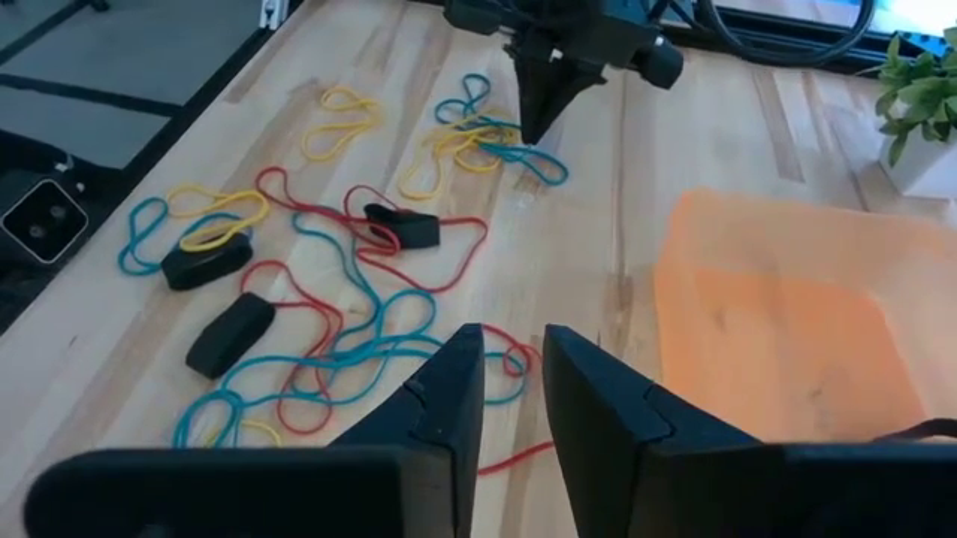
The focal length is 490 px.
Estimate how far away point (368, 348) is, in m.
0.305
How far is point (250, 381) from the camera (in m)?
0.289
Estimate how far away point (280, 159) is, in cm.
40.3
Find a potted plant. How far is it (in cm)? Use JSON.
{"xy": [915, 106], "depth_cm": 36.9}
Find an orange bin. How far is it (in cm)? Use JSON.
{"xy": [805, 290], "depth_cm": 35.6}
